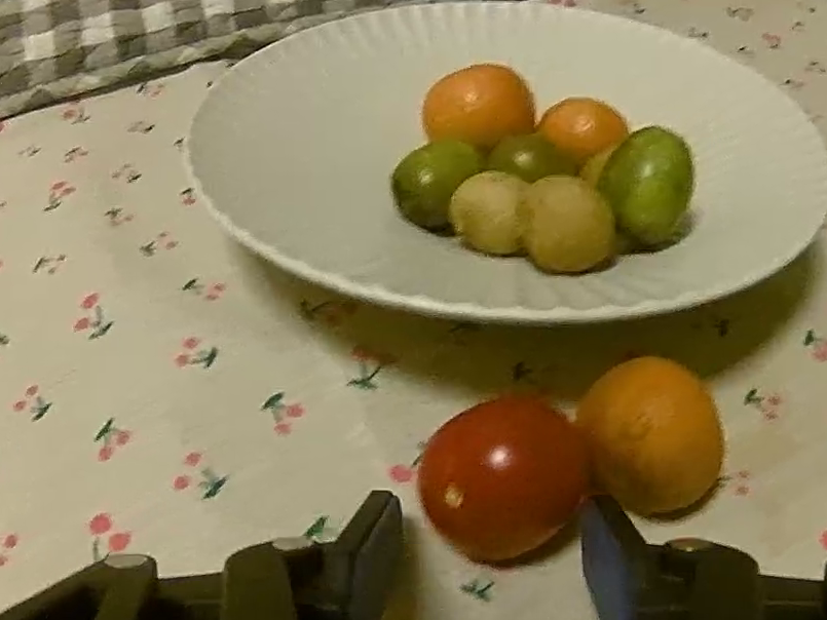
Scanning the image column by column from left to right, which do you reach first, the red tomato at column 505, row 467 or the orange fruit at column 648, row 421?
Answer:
the red tomato
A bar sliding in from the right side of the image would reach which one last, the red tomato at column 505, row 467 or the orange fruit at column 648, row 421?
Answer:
the red tomato
